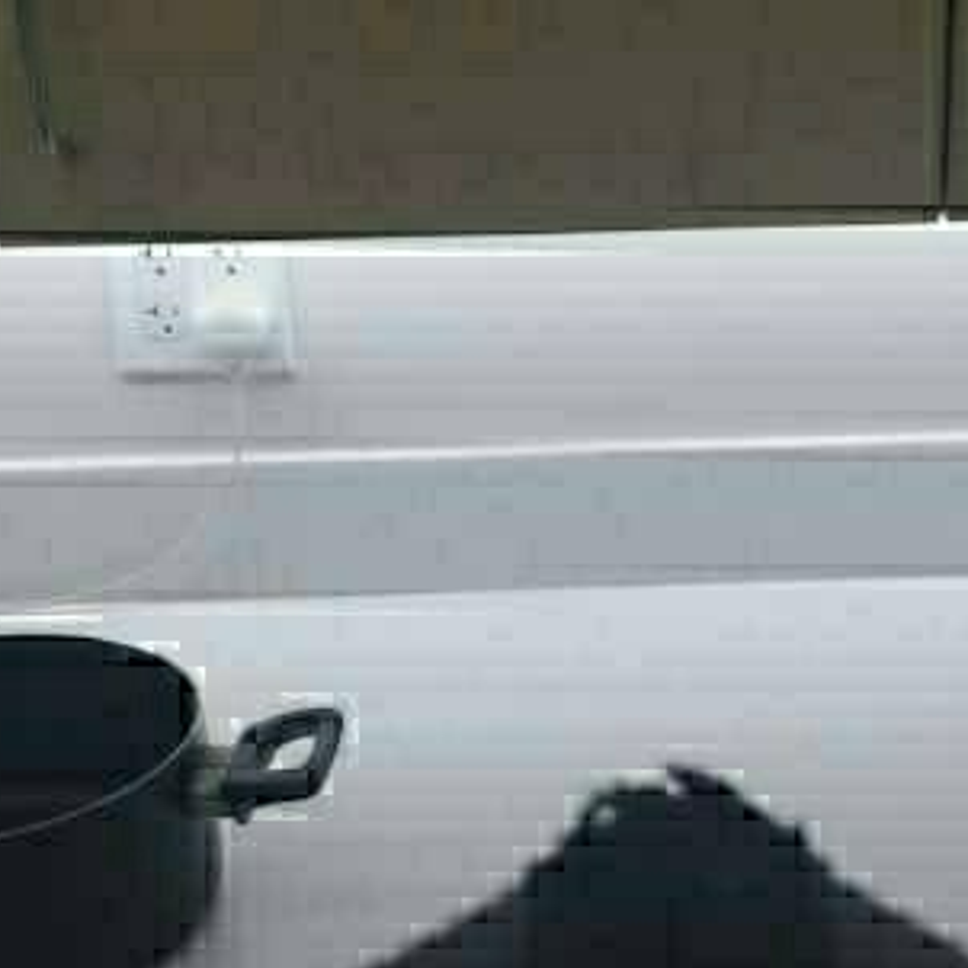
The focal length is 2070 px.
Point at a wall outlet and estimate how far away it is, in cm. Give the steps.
Pixel: (200, 312)
Endpoints: (110, 310), (290, 310)
Apparent size = 290 − 110 = 180 px
True size ≈ 10.3 cm
Depth = focal length × true size / apparent size = 2070 × 10.3 / 180 = 118.5 cm
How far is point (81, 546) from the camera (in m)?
1.225
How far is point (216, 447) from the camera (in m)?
1.201
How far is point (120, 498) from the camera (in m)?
1.212
